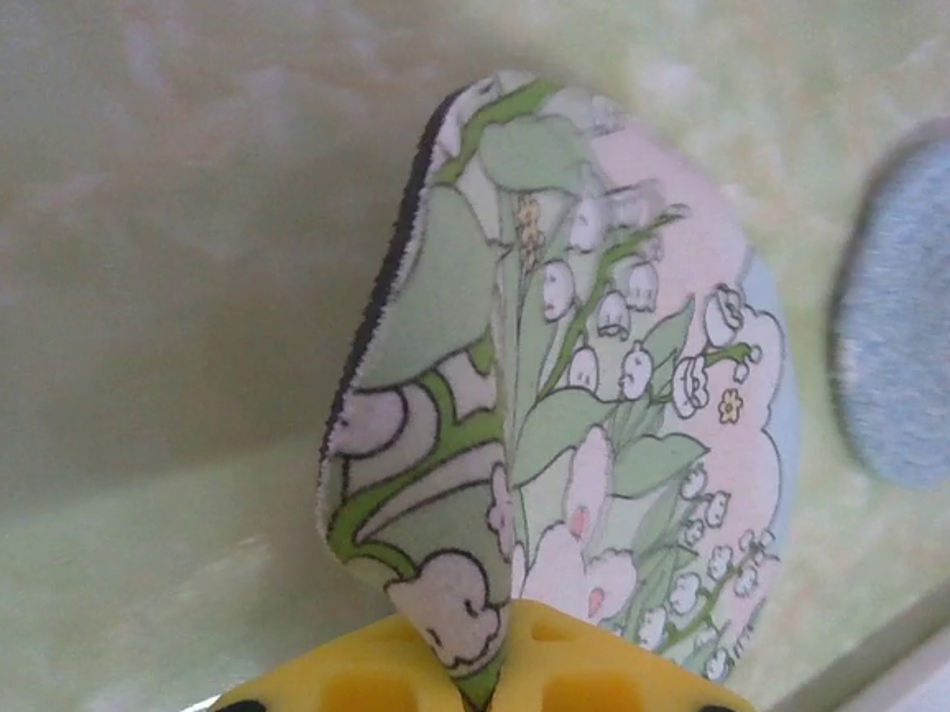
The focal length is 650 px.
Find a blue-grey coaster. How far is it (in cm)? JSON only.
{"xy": [916, 316], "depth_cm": 19.1}
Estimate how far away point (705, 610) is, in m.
0.170
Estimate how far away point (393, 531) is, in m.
0.065
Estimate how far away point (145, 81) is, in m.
0.095
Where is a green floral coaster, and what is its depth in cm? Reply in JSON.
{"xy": [561, 431], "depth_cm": 13.0}
